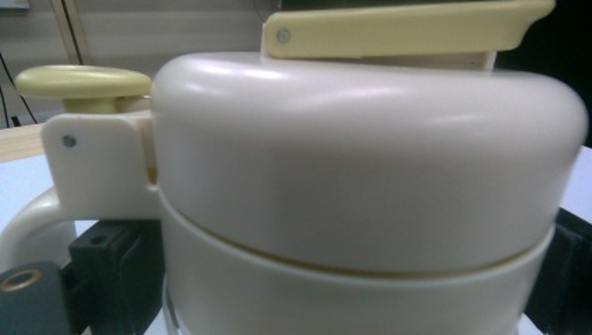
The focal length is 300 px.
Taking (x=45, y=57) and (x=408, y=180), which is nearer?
(x=408, y=180)

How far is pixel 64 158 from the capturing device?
0.204ft

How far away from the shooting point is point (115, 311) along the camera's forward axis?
6.3 centimetres

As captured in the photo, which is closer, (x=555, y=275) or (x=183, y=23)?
(x=555, y=275)

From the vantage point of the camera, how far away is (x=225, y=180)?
4.7cm

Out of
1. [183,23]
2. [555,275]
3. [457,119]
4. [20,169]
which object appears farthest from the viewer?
[183,23]

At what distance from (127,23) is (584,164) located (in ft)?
4.41

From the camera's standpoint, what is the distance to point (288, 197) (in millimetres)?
44

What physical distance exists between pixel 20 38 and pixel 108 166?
1.29 metres

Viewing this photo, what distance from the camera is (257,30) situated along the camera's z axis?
1.46m

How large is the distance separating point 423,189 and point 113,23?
4.469ft

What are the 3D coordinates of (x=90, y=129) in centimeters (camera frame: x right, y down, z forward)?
(-4.1, -0.8, 6.1)

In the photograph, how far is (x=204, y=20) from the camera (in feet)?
4.22

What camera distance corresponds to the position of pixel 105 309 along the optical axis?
6.3cm

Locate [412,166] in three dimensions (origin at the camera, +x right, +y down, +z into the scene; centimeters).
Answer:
(1.6, 0.0, 4.0)

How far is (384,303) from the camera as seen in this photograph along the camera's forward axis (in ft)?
0.16

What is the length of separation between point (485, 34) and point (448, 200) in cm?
2.9
